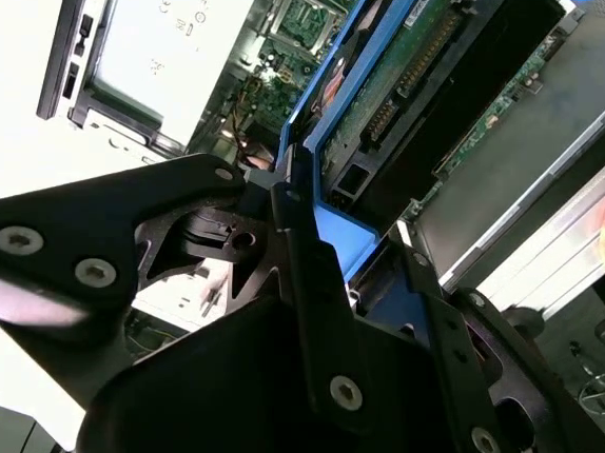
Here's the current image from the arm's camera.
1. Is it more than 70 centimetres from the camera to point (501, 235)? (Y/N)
N
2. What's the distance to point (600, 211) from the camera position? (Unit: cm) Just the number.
48.9
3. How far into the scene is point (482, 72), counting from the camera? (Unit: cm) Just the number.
11.4
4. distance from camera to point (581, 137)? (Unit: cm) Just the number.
27.8
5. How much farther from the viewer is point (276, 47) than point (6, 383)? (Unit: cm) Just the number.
32.3
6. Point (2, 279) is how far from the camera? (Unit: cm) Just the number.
6.2
